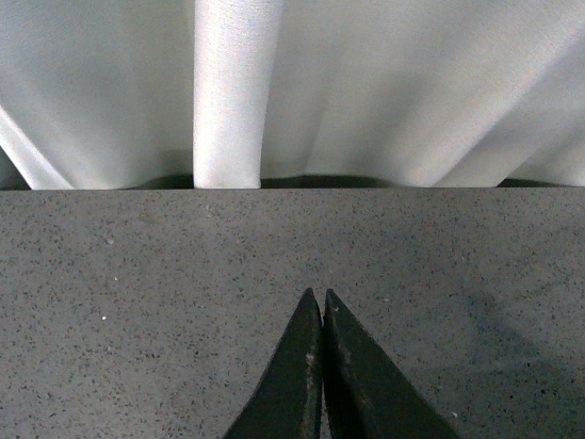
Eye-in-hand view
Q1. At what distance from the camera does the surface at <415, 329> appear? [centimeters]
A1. Roughly 32.9 cm.

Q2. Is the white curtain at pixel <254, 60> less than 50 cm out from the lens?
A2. Yes.

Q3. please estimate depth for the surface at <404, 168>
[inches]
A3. Its depth is about 15.6 in.

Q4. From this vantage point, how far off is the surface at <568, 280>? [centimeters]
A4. Somewhere near 37.4 cm.

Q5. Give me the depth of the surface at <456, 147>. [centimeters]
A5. About 34.4 cm from the camera.

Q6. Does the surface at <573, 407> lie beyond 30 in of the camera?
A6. No.

